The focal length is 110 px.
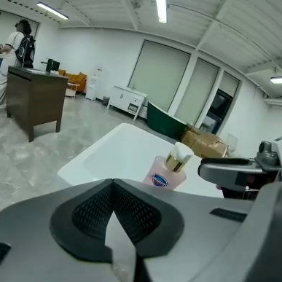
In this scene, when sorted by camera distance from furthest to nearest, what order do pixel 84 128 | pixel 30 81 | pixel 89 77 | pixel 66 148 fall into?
pixel 89 77
pixel 84 128
pixel 66 148
pixel 30 81

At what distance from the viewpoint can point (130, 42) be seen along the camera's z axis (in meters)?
2.826

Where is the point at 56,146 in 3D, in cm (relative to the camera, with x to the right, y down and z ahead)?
(-93.1, 9.0, 100.3)

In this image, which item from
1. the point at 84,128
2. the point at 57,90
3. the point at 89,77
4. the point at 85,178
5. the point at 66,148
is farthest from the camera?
the point at 89,77

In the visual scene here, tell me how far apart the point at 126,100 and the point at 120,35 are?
242.8 centimetres

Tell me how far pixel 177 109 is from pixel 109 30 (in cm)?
365.0

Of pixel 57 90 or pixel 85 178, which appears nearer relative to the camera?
pixel 85 178

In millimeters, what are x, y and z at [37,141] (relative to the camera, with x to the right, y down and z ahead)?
(-1142, 33, 895)

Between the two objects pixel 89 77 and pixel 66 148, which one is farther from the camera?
pixel 89 77

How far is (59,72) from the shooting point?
10.469 ft

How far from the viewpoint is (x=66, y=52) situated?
3.012 metres

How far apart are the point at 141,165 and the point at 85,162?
514 millimetres

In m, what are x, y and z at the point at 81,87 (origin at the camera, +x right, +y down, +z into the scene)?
(-2.117, -1.981, 3.310)

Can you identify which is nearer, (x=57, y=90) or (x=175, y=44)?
(x=57, y=90)

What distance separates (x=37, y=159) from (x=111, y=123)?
1.674 metres

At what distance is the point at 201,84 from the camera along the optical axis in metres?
3.140

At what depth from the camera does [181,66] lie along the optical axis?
9.918 feet

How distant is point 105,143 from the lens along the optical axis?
544 mm

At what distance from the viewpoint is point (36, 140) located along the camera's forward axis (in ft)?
2.943

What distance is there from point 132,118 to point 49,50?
16.457 ft

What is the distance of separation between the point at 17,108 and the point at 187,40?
412.3 cm

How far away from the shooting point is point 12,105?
699 millimetres

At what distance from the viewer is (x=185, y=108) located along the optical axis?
137.30 inches
